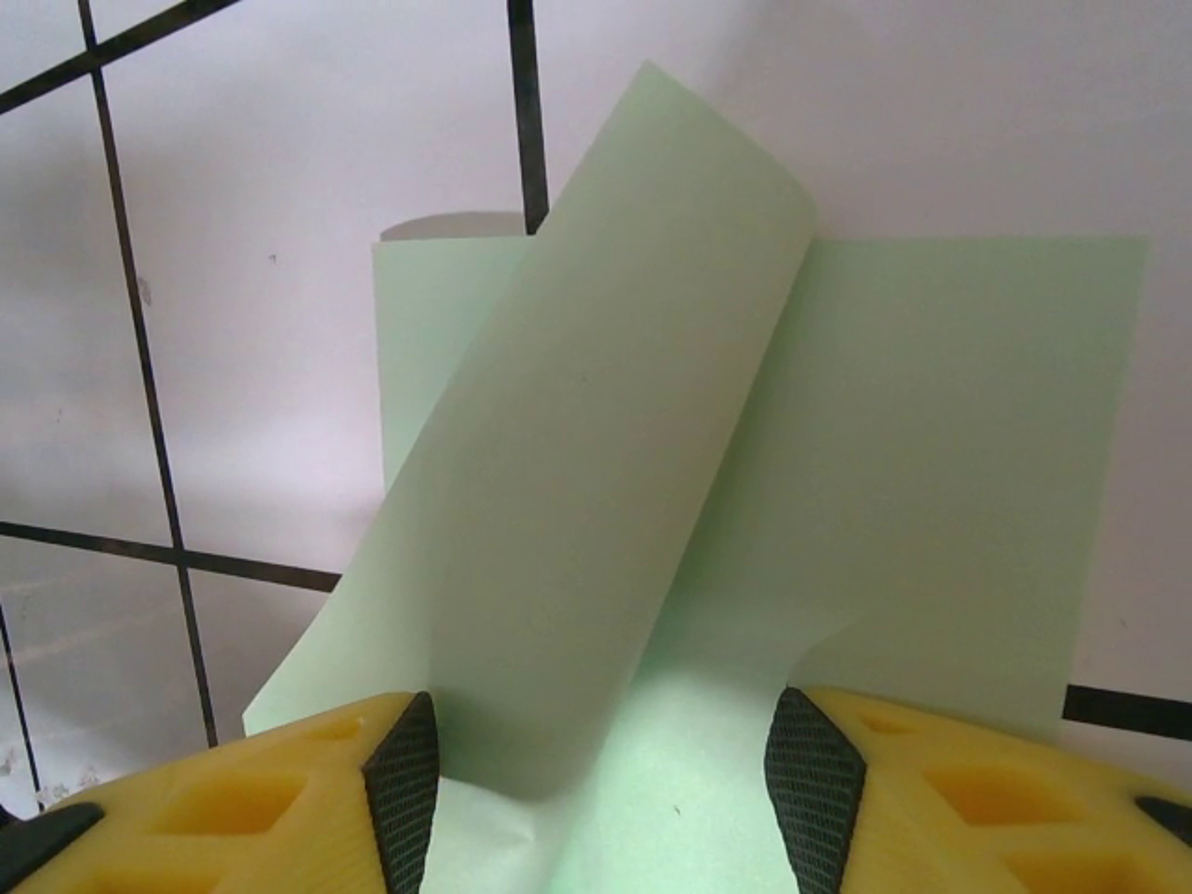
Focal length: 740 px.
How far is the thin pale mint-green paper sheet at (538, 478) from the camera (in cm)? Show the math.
Physical size: about 3.6 cm
Endpoints: (431, 414), (678, 563)
Apparent size = sqrt((678 - 431)^2 + (563 - 414)^2) = 288 px
Distance from the camera = focal length * physical size / apparent size = 740 * 3.6 / 288 = 9.2 cm
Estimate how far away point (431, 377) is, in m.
0.112
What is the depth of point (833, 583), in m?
0.086
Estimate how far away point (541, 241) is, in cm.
8.9
